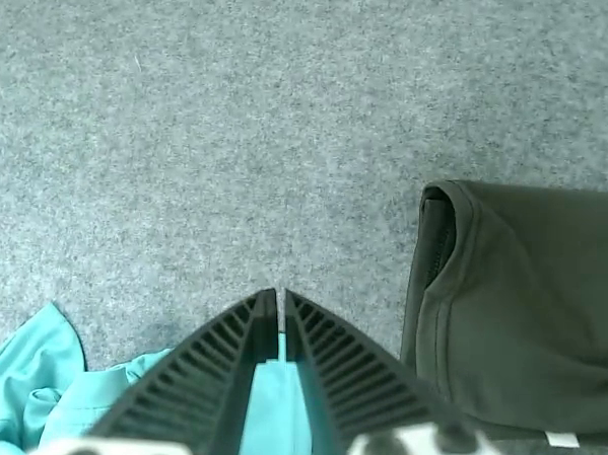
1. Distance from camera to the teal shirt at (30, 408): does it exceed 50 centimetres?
No.
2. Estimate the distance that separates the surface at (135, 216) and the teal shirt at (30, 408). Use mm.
It's about 140 millimetres.
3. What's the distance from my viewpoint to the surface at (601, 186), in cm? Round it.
29 centimetres.
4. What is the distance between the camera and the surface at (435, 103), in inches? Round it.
13 inches or so.
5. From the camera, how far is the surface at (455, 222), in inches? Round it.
Roughly 12 inches.
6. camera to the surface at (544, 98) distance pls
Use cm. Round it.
31 centimetres from the camera.
